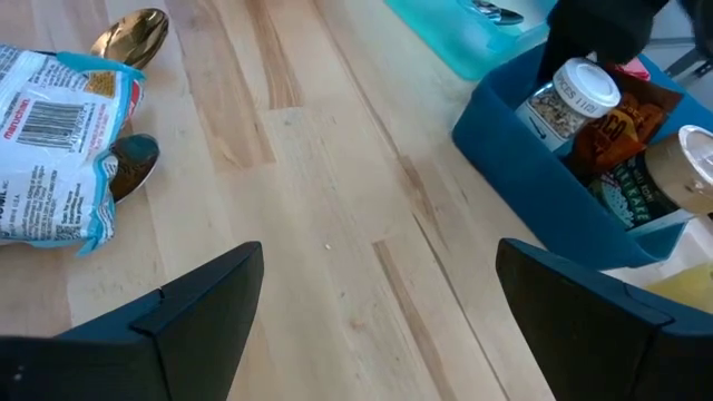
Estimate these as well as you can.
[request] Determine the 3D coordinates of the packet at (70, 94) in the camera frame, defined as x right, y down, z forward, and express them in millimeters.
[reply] -155, -56, 195
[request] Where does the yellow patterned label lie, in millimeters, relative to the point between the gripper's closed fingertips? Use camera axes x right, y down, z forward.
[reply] -162, -90, 106
